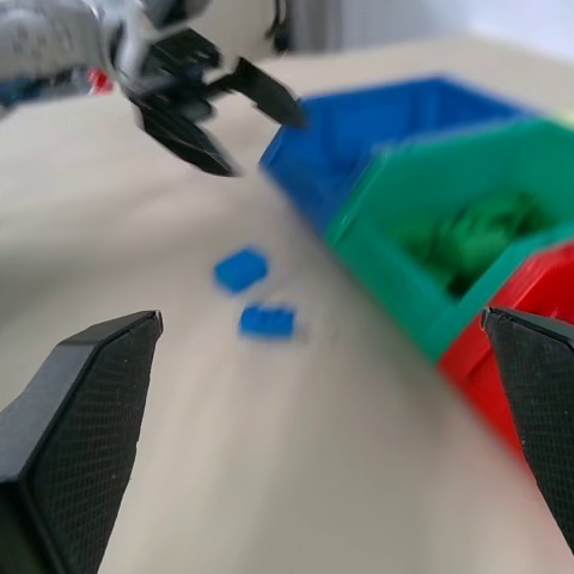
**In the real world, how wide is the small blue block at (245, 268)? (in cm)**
about 2.4 cm

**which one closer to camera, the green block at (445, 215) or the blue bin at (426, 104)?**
the green block

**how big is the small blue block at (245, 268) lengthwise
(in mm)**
about 34 mm

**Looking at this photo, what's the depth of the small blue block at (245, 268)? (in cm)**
about 30.6 cm

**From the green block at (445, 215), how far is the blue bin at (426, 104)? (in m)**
about 0.142 m

